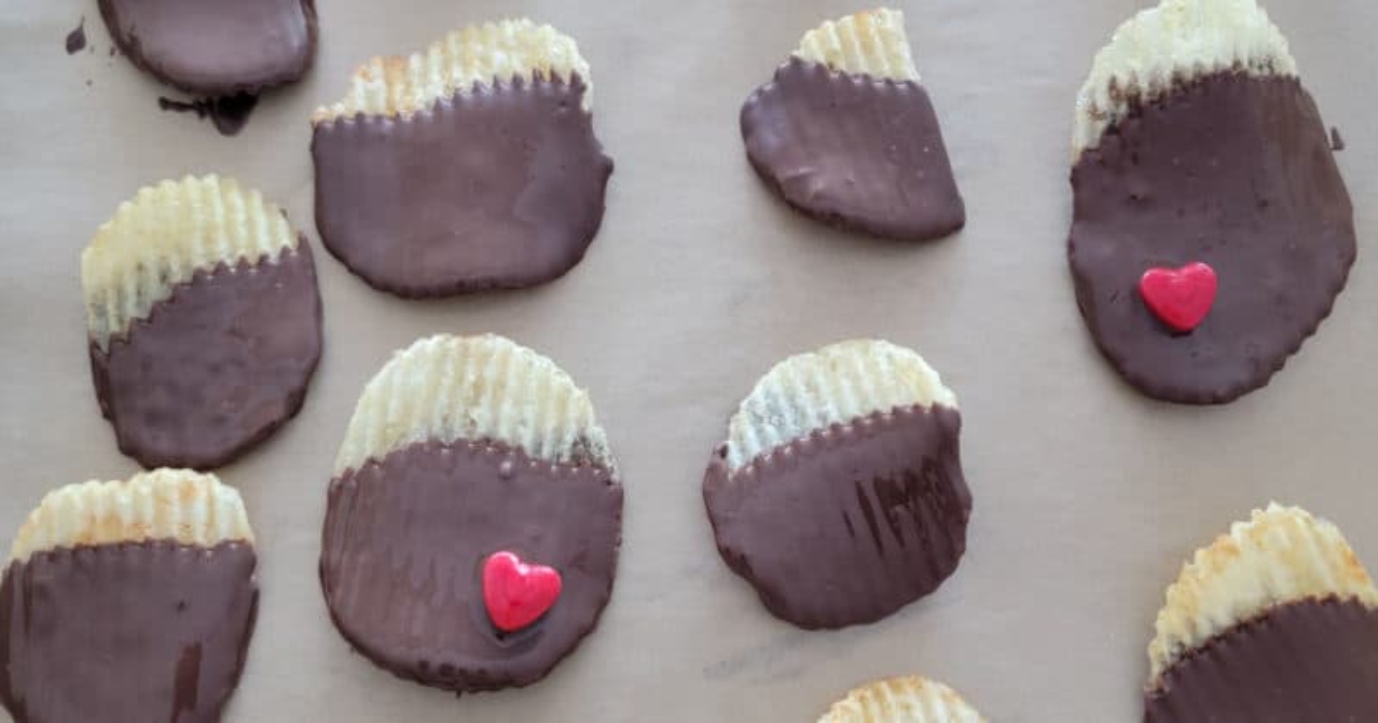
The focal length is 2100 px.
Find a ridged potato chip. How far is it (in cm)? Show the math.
Position in the image: (460, 69)
Edge pixels: (316, 111), (577, 45)
Span in pixels = sqrt((577 - 316)^2 + (111 - 45)^2) = 269 px
Physical span ≈ 4.5 cm
Distance from the camera = focal length * physical span / span in pixels = 2100 * 4.5 / 269 = 35.1 cm
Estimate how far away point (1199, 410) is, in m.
0.352
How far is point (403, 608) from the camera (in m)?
0.330
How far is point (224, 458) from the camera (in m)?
0.338
